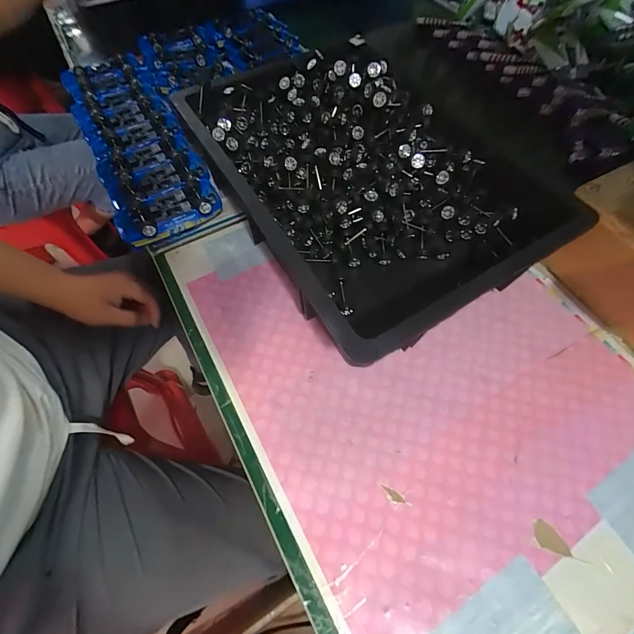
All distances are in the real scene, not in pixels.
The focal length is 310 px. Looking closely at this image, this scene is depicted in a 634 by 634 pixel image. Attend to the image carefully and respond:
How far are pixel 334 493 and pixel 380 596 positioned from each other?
8.1 centimetres

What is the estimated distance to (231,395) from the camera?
33.2cm

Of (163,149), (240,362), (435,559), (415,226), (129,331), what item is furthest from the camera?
(129,331)

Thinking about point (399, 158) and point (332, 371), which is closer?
point (332, 371)

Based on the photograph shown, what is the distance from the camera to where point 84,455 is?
0.381 metres

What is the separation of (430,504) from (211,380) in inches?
9.69

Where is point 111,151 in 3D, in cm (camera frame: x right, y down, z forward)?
(-29.8, -23.9, 45.4)

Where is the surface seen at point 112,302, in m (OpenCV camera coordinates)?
(-0.275, -0.019, 0.422)

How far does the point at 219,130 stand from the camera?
396mm

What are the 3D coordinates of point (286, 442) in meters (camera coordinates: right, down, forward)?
(-0.030, 0.124, 0.310)

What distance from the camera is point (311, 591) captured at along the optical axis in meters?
0.259

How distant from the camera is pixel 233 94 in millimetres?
433

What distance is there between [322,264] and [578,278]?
11.95 inches

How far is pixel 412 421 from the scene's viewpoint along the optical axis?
1.049ft

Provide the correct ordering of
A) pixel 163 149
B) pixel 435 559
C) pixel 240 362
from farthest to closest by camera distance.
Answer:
pixel 163 149
pixel 240 362
pixel 435 559

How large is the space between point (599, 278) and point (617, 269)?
19mm

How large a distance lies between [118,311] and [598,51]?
0.928 m

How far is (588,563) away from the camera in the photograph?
0.871 ft

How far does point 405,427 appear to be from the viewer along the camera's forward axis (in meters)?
0.317

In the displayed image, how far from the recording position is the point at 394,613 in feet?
0.827

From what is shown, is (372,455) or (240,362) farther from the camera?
(240,362)

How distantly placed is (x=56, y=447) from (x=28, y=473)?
0.063 m

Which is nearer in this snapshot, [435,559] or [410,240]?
[435,559]
